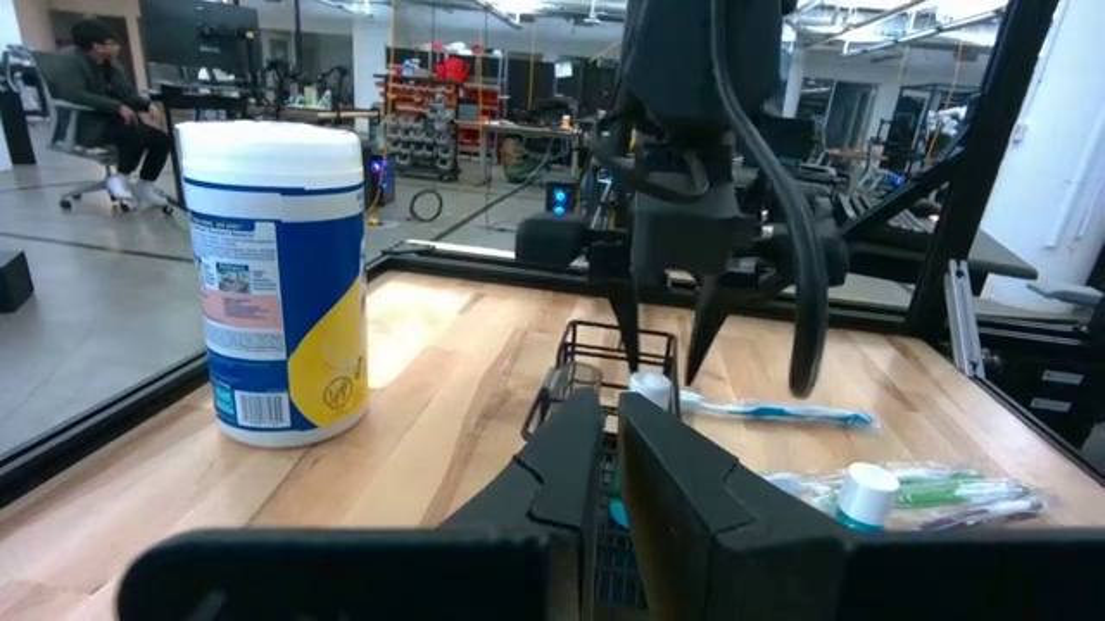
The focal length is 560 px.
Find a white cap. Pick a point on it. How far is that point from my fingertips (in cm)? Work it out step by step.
Where the fingertips would meet: pixel (609, 413), depth ≈ 11.0 cm
White cap: pixel (869, 490), depth ≈ 33.9 cm
Forward = object depth - fingertip depth = 33.9 - 11.0 = 22.9 cm
Right of the fingertips ≈ 18.1 cm
Down from the fingertips ≈ 8.8 cm
Straight-line distance = √(forward² + right² + down²) = √(22.9² + 18.1² + 8.8²) = 30.5 cm
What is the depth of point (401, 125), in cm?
457.2
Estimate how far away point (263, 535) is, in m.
0.04
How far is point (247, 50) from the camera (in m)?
3.61
